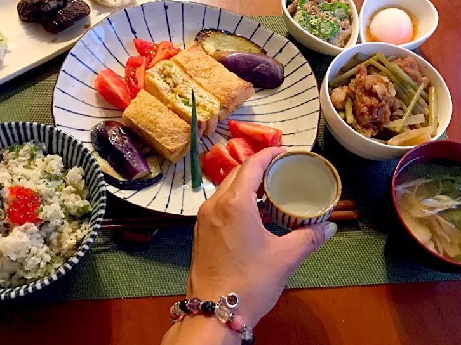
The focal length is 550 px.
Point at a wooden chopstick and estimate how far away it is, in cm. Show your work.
Location: (178, 220)
Edge pixels: (101, 226), (357, 210)
Span in pixels = √((357 − 101)² + (226 − 210)²) = 256 px
True span ≈ 21.1 cm
Distance = focal length × true span ÷ span in pixels = 550 × 21.1 ÷ 256 = 45.3 cm
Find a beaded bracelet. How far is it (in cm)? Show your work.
Location: (220, 314)
Edge pixels: (174, 302), (252, 329)
Span in pixels = √((252 − 174)² + (329 − 302)²) = 83 px
True span ≈ 5.2 cm
Distance = focal length × true span ÷ span in pixels = 550 × 5.2 ÷ 83 = 34.5 cm
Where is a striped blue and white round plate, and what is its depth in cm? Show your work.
Location: (181, 33)
Edge pixels: (59, 77), (318, 103)
Span in pixels = √((318 − 59)² + (103 − 77)²) = 260 px
True span ≈ 25.5 cm
Distance = focal length × true span ÷ span in pixels = 550 × 25.5 ÷ 260 = 53.9 cm
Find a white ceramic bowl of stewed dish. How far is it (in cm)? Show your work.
Location: (348, 130)
Edge pixels: (324, 115), (446, 84)
Span in pixels = √((446 − 324)² + (115 − 84)²) = 126 px
True span ≈ 11.4 cm
Distance = focal length × true span ÷ span in pixels = 550 × 11.4 ÷ 126 = 49.8 cm
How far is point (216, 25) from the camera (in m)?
0.576
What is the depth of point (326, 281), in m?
0.458
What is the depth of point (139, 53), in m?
0.559
